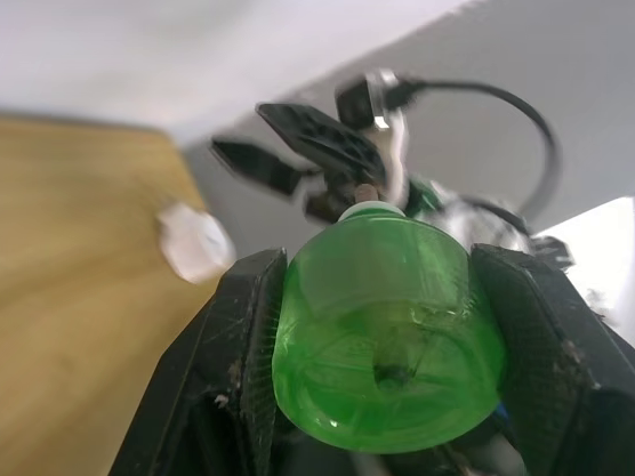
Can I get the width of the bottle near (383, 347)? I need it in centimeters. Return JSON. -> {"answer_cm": 4.2}
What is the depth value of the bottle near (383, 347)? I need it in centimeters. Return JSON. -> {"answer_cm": 8.0}
